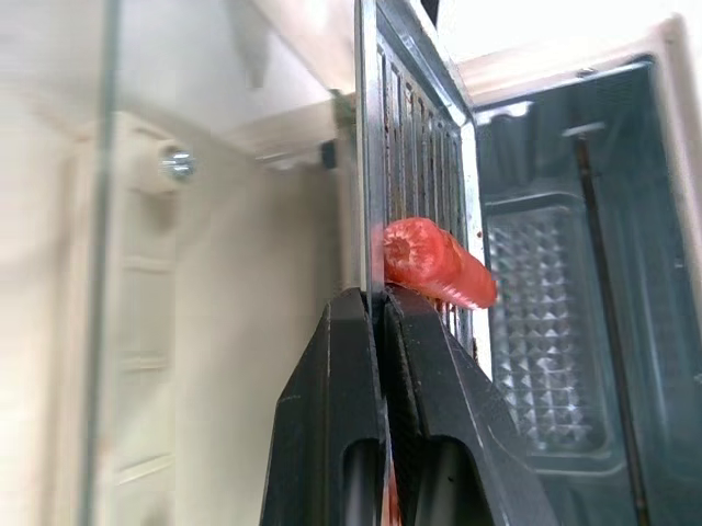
How far from point [410, 270] is point [422, 499] (centimetres)? 4.7 cm
between point [522, 321] and point [338, 381] which is further from camera point [522, 321]
Tell me the distance between the camera and point [410, 270]. Give it in centimetres. 9.5 cm
Which is nearer in depth, point [422, 499] or point [664, 65]? point [422, 499]
Compute the depth of point [663, 44] in camera coordinates. Give it in centimetres. 18.7 cm
